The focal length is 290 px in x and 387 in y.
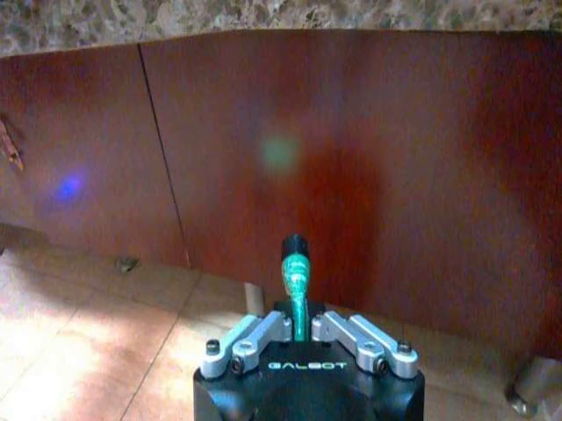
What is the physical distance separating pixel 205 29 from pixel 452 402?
71.8 centimetres

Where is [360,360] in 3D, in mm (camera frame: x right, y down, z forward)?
(34, 47, 125)

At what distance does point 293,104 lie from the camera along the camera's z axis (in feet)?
1.34

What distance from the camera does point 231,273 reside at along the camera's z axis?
602 millimetres

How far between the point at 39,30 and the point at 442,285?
1.969 ft

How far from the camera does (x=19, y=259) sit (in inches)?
39.10

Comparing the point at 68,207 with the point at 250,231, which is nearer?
the point at 250,231

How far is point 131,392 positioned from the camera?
0.68m

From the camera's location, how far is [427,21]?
0.29 metres

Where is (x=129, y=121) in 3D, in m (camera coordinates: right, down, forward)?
(-0.275, -0.130, 0.506)

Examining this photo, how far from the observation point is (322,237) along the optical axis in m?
0.49

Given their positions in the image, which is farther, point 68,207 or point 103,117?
point 68,207

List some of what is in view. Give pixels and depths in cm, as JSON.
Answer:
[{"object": "reddish wood cabinet", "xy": [395, 176], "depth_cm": 41.1}, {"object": "dark green mini tube", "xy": [296, 279], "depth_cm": 21.1}]

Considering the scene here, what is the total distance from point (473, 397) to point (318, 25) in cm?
67.0

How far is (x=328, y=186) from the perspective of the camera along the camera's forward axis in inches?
17.67

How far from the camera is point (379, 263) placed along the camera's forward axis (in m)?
0.48

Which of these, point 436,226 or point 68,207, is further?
point 68,207

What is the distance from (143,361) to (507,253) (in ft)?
2.60
